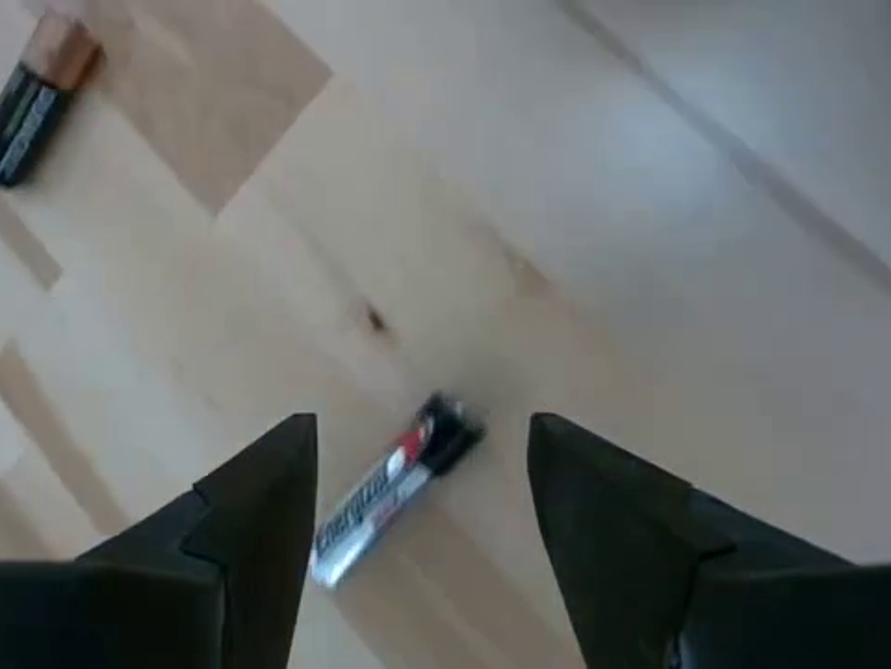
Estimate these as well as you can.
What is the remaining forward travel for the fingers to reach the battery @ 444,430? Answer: approx. 1.7 cm
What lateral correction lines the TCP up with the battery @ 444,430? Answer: right 0.6 cm
